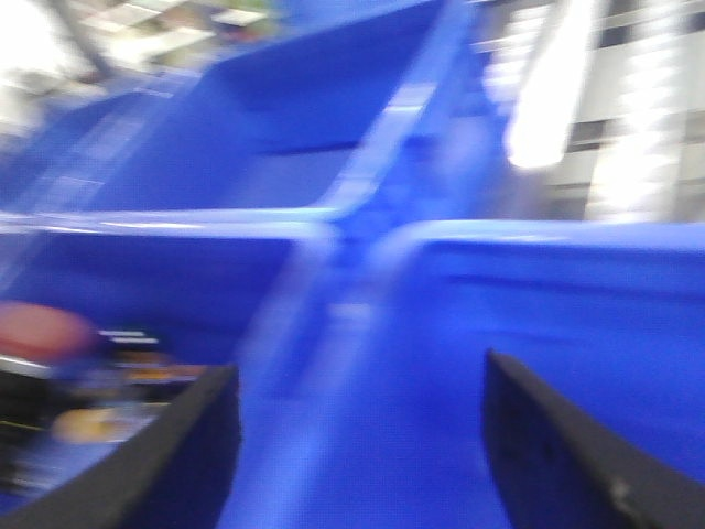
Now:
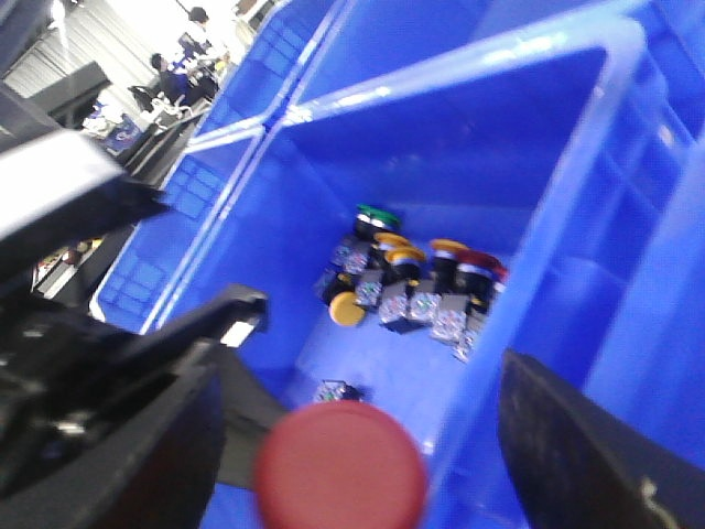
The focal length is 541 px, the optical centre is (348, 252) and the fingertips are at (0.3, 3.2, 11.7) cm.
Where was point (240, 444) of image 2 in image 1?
out of view
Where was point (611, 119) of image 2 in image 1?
[307, 293]
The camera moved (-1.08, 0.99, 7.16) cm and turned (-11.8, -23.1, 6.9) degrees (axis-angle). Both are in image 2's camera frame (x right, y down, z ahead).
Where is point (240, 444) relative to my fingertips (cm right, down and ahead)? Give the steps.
In image 1: out of view, so can't triangulate
Depth by eye ≈ 17.5 cm
Right of the camera = (x - centre x) × depth / focal length = (240 - 348) × 17.5 / 541 = -3.5 cm
Down from the camera = (y - centre y) × depth / focal length = (444 - 252) × 17.5 / 541 = 6.2 cm
From the fingertips = (right, down, depth) - fingertips = (-3.5, 6.2, 17.5) - (0.3, 3.2, 11.7) = (-3.8, 3.0, 5.8) cm
Between the fingers? no
